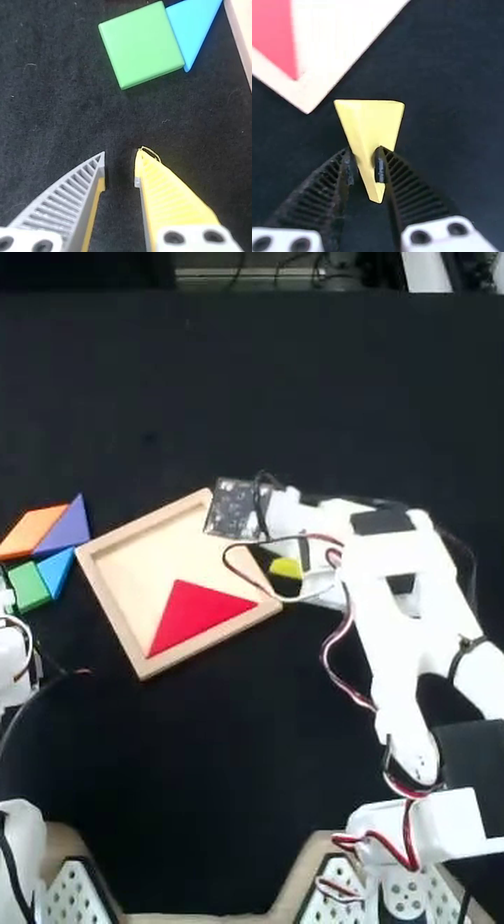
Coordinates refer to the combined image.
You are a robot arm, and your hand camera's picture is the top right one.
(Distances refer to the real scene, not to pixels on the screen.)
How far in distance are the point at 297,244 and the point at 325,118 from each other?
0.074 metres

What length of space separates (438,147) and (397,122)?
0.042 metres

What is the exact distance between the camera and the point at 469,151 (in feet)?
0.590

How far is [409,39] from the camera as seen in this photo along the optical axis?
5.33 inches

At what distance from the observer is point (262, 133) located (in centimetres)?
12.8

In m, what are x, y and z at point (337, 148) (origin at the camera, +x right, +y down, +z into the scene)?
(-0.025, 0.013, 0.144)

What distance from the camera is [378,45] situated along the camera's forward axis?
131 millimetres

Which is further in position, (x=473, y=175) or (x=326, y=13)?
(x=473, y=175)

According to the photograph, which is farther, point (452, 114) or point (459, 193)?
point (459, 193)

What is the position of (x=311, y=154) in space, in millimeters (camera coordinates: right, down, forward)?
(-39, 16, 141)

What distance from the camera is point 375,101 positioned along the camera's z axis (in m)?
0.129

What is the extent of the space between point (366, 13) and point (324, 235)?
0.104 metres

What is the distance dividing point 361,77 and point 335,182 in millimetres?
61

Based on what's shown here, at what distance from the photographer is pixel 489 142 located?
18.3 cm

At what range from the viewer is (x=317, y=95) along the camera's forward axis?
129 millimetres

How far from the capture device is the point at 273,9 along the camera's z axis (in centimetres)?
11.0

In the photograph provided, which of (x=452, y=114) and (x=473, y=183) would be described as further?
(x=473, y=183)

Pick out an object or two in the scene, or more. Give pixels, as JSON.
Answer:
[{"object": "yellow triangle", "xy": [370, 123]}]
